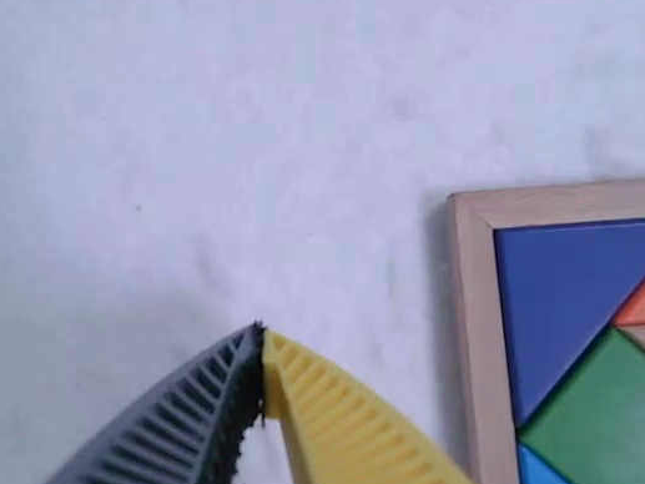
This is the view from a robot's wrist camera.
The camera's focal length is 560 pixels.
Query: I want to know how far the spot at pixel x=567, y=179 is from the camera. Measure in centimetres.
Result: 15.3 cm.
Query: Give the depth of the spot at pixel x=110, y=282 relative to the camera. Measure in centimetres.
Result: 14.9 cm.
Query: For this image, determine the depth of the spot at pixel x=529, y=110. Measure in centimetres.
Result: 15.4 cm.
